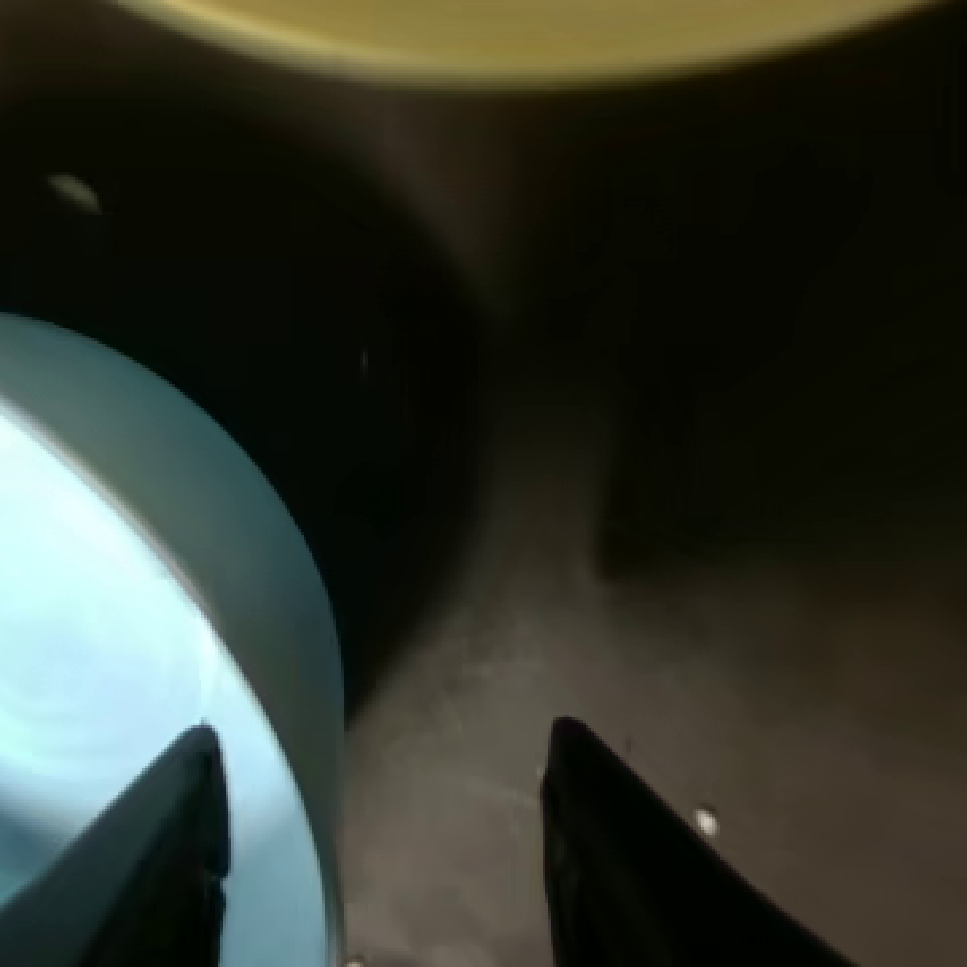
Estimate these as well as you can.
Along the line the hand is pointing, how far ahead of the fingertips does the yellow plate located at (707,41) lie? (in m) 0.030
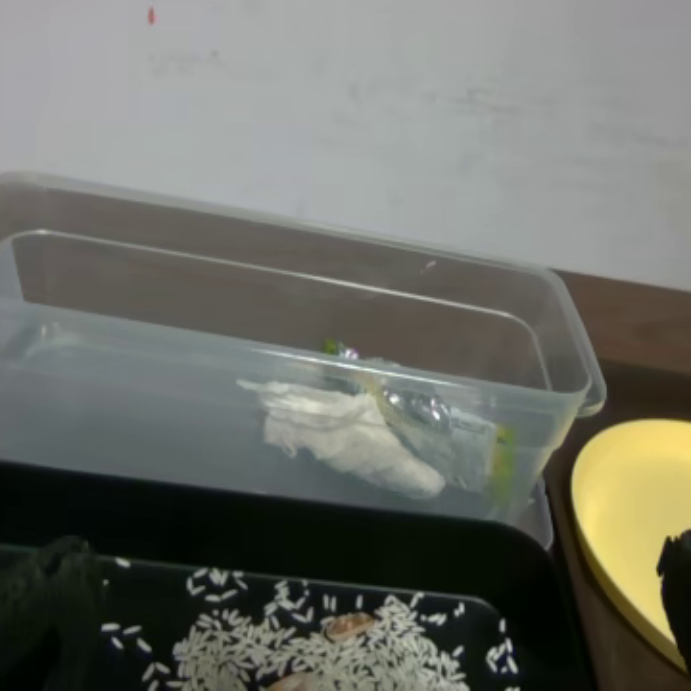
Along the line the hand is pointing, how far ahead of the fingertips does the yellow plate located at (670,476) lie? (in m) 0.226
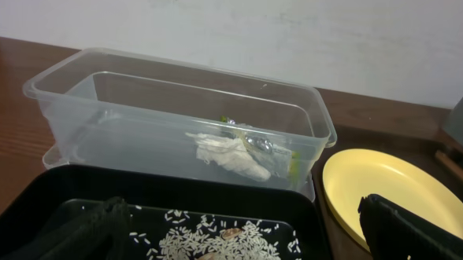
Along the line the hand is pointing, how far ahead of the fingertips does the yellow plate located at (363,172) lie? (in m) 0.226
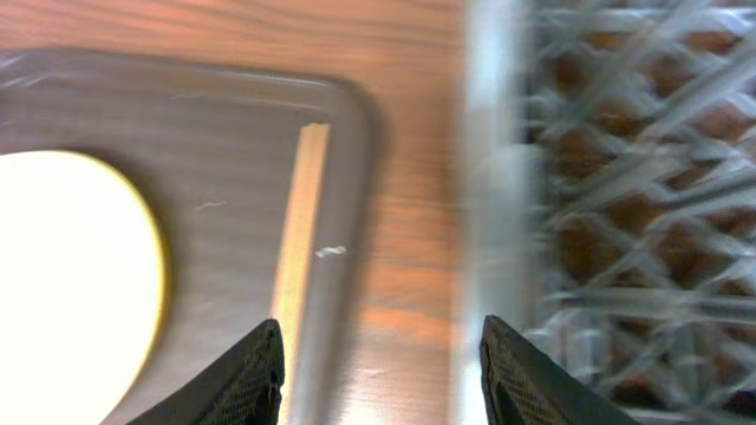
Along the line the hand is pointing, how far ahead of the fingertips does the yellow plate located at (83,259) lie? (in m) 0.130
